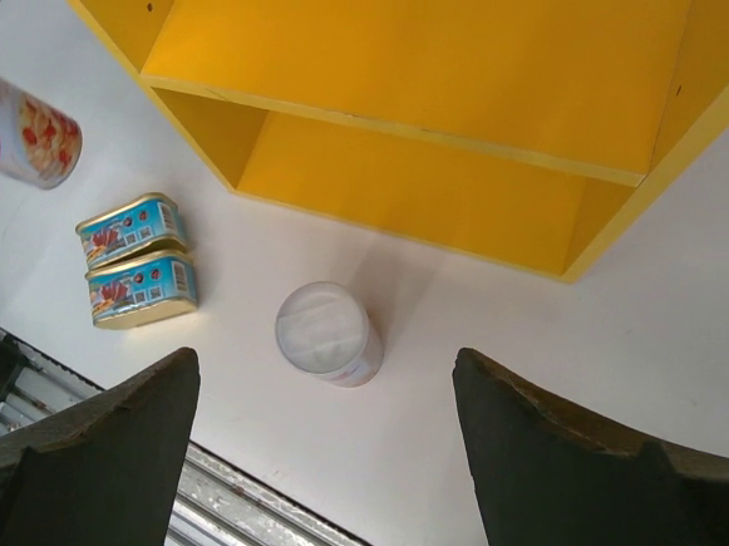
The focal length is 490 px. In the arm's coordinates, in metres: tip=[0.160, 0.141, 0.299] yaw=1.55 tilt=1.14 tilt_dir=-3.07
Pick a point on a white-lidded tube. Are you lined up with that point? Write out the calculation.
White-lidded tube: at (329, 339)
Spot straight below the gripper: (390, 396)
Gap right in the picture ≈ -0.033 m
Gap up in the picture ≈ 0.033 m
Picture right, in the arm's axes = (cos(yaw), sin(yaw)) = (cos(1.55), sin(1.55)) = (0.021, 1.000)
Picture up, in the arm's axes = (-sin(yaw), cos(yaw)) = (-1.000, 0.021)
Move = gap right * picture right + gap up * picture up = -0.033 * (0.021, 1.000) + 0.033 * (-1.000, 0.021) = (-0.034, -0.032) m
Goal = tip + move = (0.160, 0.141) + (-0.034, -0.032) = (0.126, 0.109) m
Length of the move = sqrt((-0.034)^2 + (-0.032)^2) = 0.047 m
Lined up (within 0.02 m)? 0.047 >= 0.02, so no
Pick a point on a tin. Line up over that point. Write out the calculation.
Tin: at (144, 289)
Spot straight below the gripper: (390, 396)
Gap right in the picture ≈ -0.220 m
Gap up in the picture ≈ 0.095 m
Picture right, in the arm's axes = (cos(yaw), sin(yaw)) = (cos(1.55), sin(1.55)) = (0.021, 1.000)
Picture up, in the arm's axes = (-sin(yaw), cos(yaw)) = (-1.000, 0.021)
Move = gap right * picture right + gap up * picture up = -0.220 * (0.021, 1.000) + 0.095 * (-1.000, 0.021) = (-0.100, -0.218) m
Goal = tip + move = (0.160, 0.141) + (-0.100, -0.218) = (0.060, -0.077) m
Length of the move = sqrt((-0.100)^2 + (-0.218)^2) = 0.240 m
Lined up before the move (within 0.02 m)? 0.240 >= 0.02, so no
